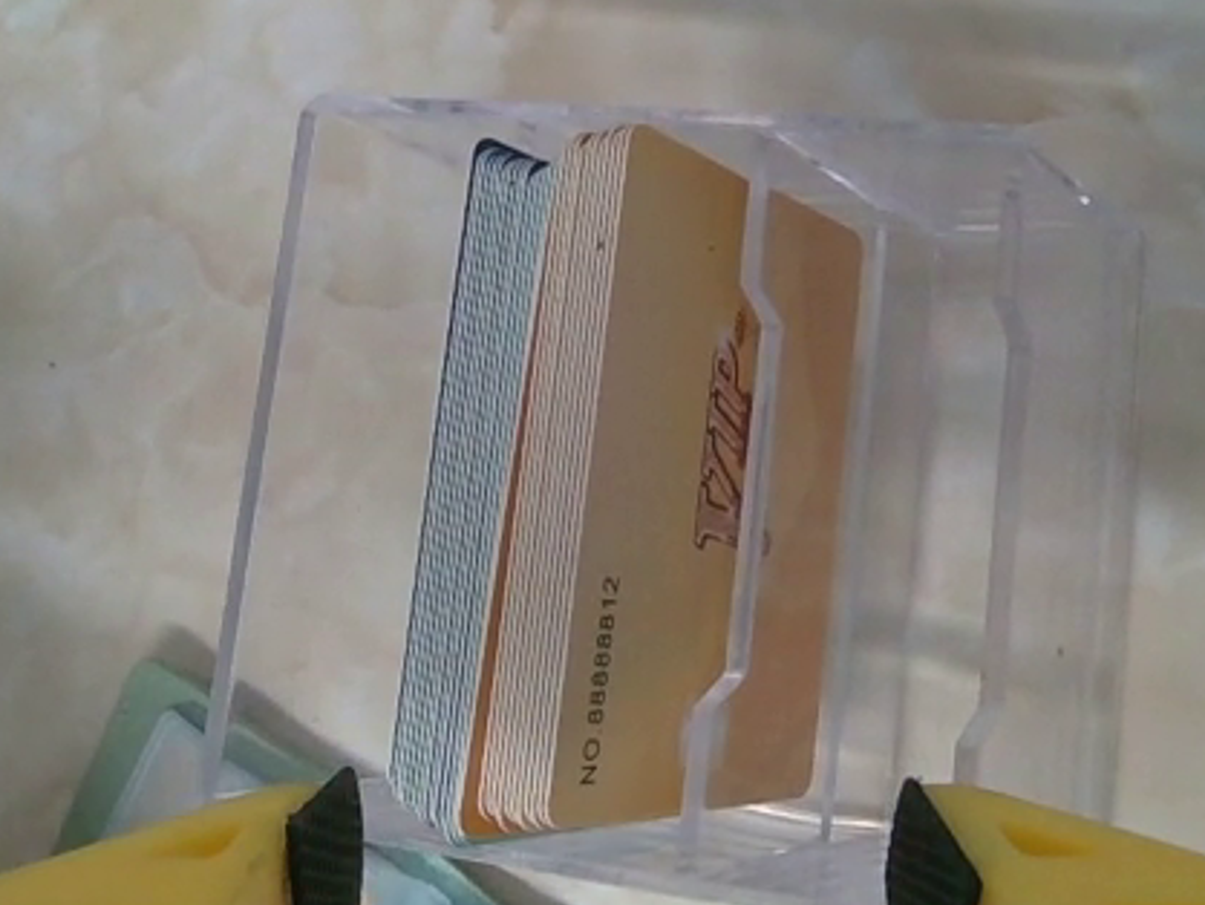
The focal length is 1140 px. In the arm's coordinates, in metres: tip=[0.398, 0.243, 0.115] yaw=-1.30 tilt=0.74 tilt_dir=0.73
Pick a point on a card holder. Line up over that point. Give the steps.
Card holder: at (955, 557)
Going straight down, the gripper lands at: (820, 752)
Offset right in the picture ≈ 0.019 m
Offset up in the picture ≈ 0.030 m
Picture right, in the arm's axes = (cos(yaw), sin(yaw)) = (cos(-1.30), sin(-1.30)) = (0.267, -0.964)
Picture up, in the arm's axes = (-sin(yaw), cos(yaw)) = (0.964, 0.267)
Move = offset right × picture right + offset up × picture up = 0.019 × (0.267, -0.964) + 0.030 × (0.964, 0.267) = (0.034, -0.010) m
Target = tip + move = (0.398, 0.243) + (0.034, -0.010) = (0.432, 0.233) m
Distance to move = √(0.034² + (-0.010)²) = 0.035 m
Lined up to begin with (within 0.02 m)? 0.035 ≥ 0.02, so no
